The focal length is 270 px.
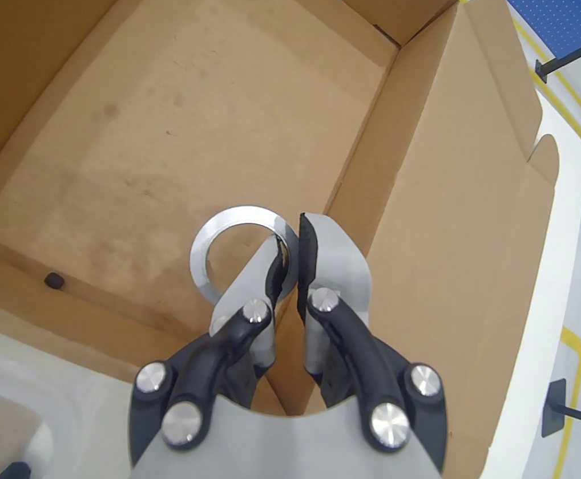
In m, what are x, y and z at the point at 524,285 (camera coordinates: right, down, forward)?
(0.258, 0.050, 0.288)

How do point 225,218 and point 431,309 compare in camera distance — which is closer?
point 225,218

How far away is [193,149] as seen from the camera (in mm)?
184

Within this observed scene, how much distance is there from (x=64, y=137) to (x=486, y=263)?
341mm

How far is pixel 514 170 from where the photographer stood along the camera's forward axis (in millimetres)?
274

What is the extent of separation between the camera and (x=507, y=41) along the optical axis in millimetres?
227

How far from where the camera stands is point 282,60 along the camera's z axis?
210 millimetres

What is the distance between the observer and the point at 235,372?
78 millimetres

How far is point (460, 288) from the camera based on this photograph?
0.22 m

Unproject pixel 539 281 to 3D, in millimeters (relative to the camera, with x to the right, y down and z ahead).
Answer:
(292, 49, 306)

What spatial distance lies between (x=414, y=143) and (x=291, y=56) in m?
0.12

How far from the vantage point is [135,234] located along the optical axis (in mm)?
169

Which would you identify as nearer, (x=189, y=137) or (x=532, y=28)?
(x=189, y=137)

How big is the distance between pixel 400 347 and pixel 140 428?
6.02 inches

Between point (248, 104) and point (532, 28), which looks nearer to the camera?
point (248, 104)

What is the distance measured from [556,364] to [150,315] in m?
2.21

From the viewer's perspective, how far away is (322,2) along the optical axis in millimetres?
226

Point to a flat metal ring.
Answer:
(212, 247)
